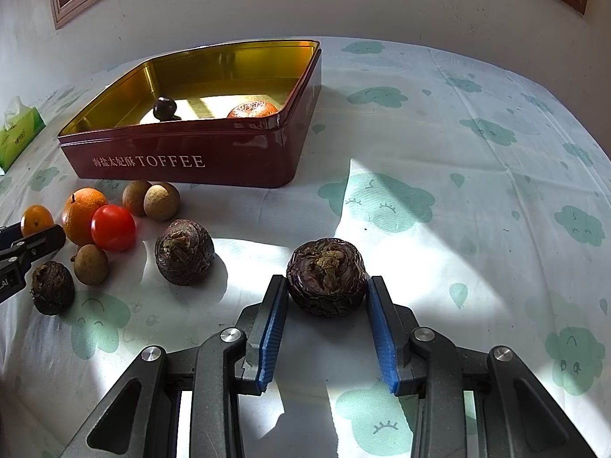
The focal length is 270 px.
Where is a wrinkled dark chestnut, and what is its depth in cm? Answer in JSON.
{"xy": [327, 276], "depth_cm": 10.6}
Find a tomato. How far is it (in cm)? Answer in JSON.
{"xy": [111, 224], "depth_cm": 12.3}
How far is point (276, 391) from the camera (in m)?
0.097
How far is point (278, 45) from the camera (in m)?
0.249
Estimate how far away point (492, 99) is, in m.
0.285
